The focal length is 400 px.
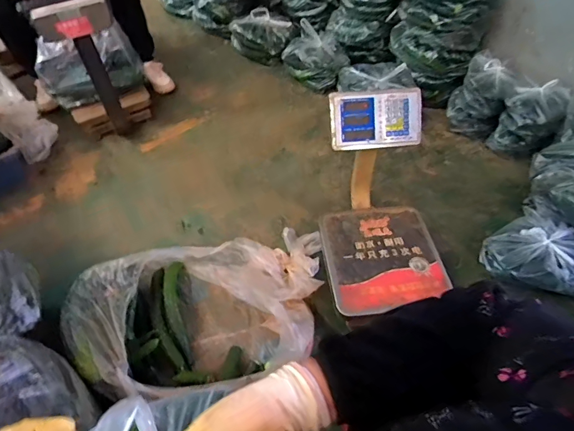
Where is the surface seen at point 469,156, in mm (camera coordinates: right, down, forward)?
(723, -234, 1594)

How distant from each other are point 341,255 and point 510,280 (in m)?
0.462

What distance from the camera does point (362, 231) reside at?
3.801 ft

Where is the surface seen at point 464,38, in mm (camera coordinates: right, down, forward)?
(649, -647, 1468)

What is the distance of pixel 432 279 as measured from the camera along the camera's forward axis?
1.032 meters

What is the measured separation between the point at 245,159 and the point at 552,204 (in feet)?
3.182

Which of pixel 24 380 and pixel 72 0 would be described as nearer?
pixel 24 380

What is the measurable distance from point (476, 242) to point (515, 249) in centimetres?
23.5

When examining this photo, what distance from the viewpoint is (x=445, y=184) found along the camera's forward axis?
1423mm

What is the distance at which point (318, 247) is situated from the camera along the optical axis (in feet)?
3.976

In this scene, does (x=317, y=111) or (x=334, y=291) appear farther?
(x=317, y=111)

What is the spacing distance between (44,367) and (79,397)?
83 millimetres

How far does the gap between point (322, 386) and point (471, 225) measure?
1170 millimetres

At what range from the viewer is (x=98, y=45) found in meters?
1.499

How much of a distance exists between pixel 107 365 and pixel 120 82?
114.7 centimetres

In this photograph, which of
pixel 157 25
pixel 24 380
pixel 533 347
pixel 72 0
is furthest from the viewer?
pixel 157 25

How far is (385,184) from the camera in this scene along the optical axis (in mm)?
1469

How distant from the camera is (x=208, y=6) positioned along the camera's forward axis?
6.840 feet

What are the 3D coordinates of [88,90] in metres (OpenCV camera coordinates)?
(-0.775, -0.489, 1.570)

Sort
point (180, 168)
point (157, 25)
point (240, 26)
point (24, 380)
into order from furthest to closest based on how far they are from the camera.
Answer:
point (157, 25) > point (240, 26) > point (180, 168) > point (24, 380)

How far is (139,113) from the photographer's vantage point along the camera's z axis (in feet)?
5.324

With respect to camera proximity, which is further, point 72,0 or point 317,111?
point 317,111

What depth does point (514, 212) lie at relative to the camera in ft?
4.284
